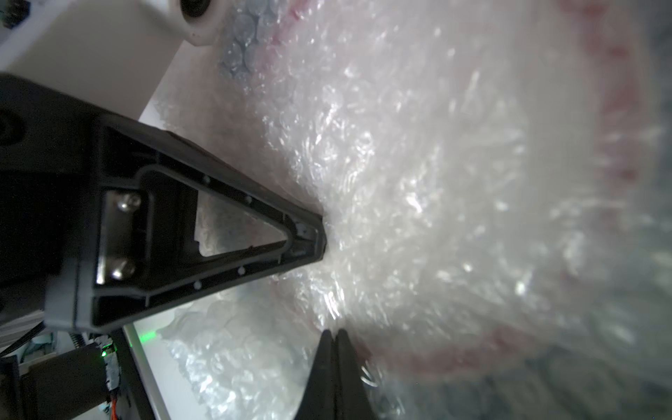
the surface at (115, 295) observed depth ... 0.077 m
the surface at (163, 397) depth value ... 0.223 m
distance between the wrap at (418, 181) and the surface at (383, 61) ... 0.038 m
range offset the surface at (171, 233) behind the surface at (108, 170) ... 0.028 m
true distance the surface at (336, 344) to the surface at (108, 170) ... 0.088 m
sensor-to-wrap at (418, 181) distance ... 0.072 m
